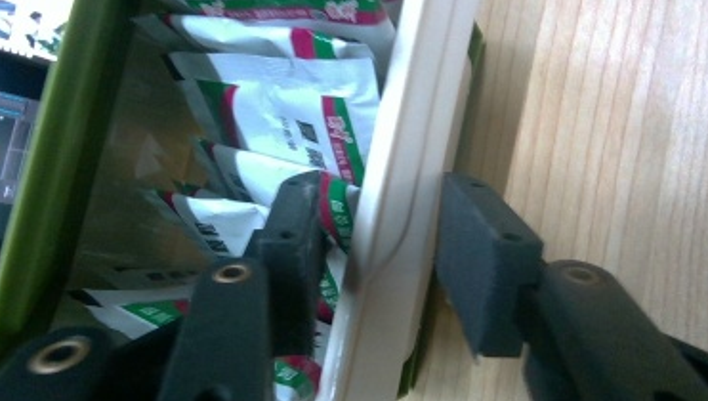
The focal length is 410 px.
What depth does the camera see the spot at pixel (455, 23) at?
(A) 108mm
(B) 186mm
A

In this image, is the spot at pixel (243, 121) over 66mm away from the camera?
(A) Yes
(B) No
A

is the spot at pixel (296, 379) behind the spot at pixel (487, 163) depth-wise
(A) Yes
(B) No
B

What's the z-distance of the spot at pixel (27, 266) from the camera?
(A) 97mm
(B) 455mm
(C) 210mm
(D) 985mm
A

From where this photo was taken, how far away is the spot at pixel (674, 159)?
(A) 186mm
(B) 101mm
B

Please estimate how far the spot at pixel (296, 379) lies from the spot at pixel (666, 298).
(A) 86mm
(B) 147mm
A

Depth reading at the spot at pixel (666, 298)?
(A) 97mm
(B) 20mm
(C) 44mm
A

